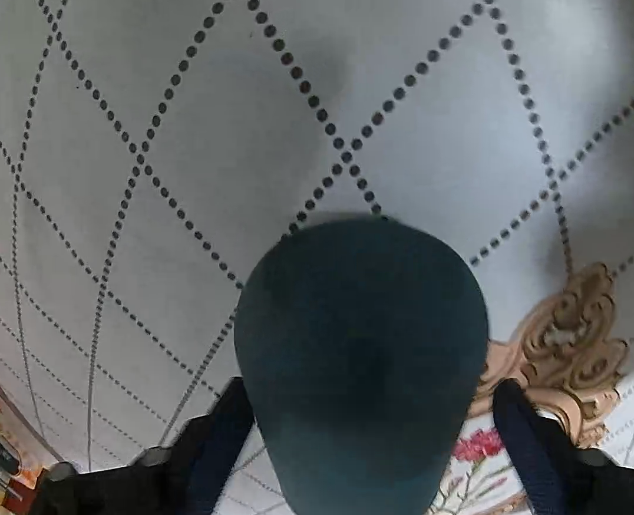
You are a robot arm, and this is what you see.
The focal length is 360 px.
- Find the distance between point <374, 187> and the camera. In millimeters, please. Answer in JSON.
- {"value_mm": 110}
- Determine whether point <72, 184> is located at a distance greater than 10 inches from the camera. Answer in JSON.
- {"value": false}
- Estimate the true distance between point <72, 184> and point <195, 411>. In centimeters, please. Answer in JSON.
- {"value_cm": 13.8}
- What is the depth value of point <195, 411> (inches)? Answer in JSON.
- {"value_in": 7.4}
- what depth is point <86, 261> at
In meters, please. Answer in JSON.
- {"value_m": 0.141}
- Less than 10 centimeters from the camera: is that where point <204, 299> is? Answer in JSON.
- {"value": false}
